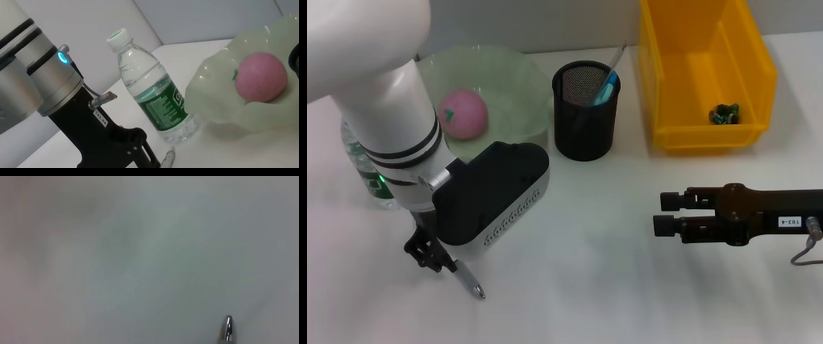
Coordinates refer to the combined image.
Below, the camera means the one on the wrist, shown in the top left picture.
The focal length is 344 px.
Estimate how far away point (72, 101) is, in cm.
34.8
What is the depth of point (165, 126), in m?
0.480
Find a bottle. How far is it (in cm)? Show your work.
Pixel: (154, 90)
Endpoints: (115, 33), (185, 139)
Apparent size = √((185 − 115)² + (139 − 33)²) = 127 px
Real size ≈ 17.8 cm
Depth = focal length × real size ÷ apparent size = 344 × 17.8 ÷ 127 = 48.2 cm
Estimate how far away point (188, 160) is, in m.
0.448
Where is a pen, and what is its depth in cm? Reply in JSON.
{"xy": [164, 164], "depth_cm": 45.5}
